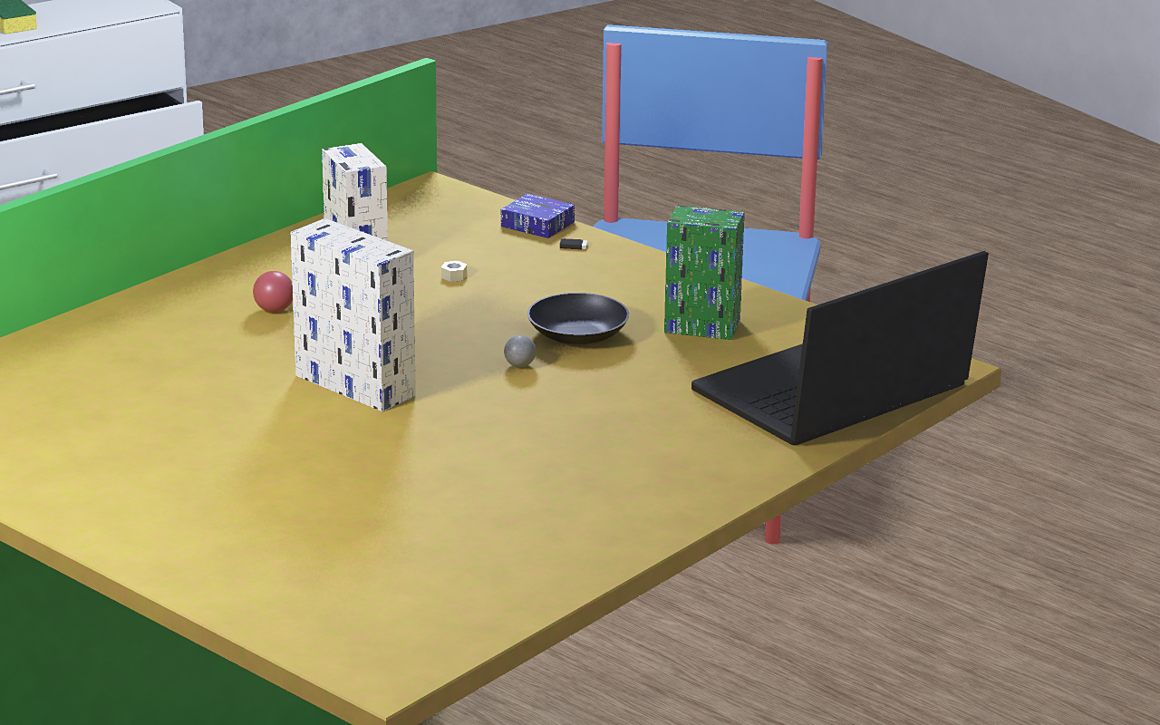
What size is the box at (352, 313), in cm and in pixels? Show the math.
Actual size ≈ 22.1 cm
Edges: (352, 228), (354, 400)
Size in the image = sqrt((354 - 352)^2 + (400 - 228)^2) = 172 px
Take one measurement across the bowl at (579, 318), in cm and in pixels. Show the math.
Actual size ≈ 13.3 cm
Edges: (528, 318), (627, 318)
Size in the image = 627 - 528 = 99 px
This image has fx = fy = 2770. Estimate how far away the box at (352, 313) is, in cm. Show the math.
Distance = focal length * actual size / size in the image = 2770 * 22.1 / 172 = 355.9 cm
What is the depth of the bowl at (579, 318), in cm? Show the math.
Distance = focal length * actual size / size in the image = 2770 * 13.3 / 99 = 372.1 cm
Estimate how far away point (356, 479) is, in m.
3.35
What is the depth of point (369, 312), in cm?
347.4
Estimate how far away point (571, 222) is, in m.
4.09
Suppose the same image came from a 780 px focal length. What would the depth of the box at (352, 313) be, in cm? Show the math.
Distance = focal length * actual size / size in the image = 780 * 22.1 / 172 = 100.2 cm
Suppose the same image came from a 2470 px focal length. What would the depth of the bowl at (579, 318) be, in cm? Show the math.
Distance = focal length * actual size / size in the image = 2470 * 13.3 / 99 = 331.8 cm
